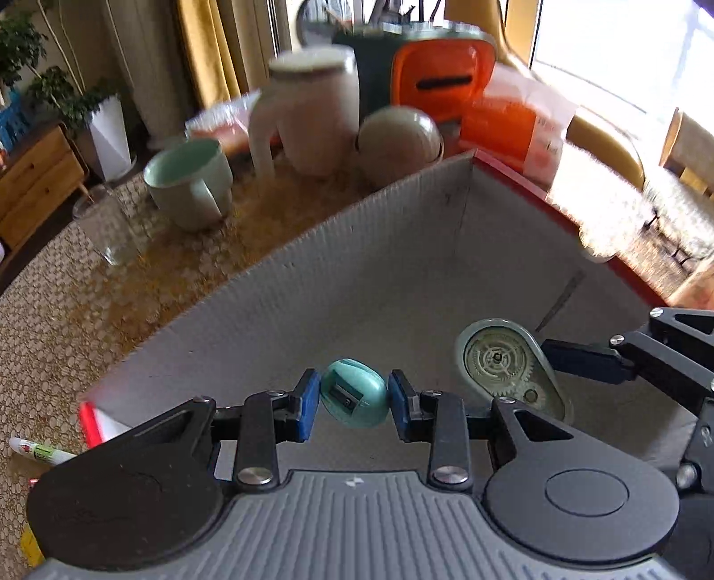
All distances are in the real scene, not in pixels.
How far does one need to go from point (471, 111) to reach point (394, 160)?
0.431 feet

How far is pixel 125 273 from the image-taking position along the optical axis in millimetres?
298

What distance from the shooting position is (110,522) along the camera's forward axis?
0.037m

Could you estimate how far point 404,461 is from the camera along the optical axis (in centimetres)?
19.2

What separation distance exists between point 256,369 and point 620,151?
2.882 ft

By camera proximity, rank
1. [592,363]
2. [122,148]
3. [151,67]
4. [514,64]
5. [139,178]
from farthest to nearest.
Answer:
[122,148] → [151,67] → [514,64] → [139,178] → [592,363]

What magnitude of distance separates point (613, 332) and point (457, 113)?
1.114 feet

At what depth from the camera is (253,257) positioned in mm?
298

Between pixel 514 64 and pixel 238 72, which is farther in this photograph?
pixel 238 72

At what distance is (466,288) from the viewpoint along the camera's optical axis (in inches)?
10.19

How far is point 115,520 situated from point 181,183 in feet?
0.917

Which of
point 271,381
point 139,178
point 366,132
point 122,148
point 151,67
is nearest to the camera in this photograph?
point 271,381

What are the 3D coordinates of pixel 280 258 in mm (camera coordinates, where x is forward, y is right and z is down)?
(155, -34, -18)

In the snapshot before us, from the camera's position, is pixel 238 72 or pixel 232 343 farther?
pixel 238 72

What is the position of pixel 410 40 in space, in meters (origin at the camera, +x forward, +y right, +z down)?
(0.274, 0.061, -0.272)

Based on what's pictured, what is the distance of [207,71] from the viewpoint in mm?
1089

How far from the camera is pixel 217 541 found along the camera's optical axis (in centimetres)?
4.0

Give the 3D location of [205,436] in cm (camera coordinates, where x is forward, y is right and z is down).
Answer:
(7.5, -3.8, 3.6)

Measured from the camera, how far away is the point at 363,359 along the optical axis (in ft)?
0.763

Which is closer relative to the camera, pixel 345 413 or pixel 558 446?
pixel 558 446

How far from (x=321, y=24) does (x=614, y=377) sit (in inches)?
78.44

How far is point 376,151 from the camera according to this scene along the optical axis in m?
0.300

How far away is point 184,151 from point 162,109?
1.382 meters
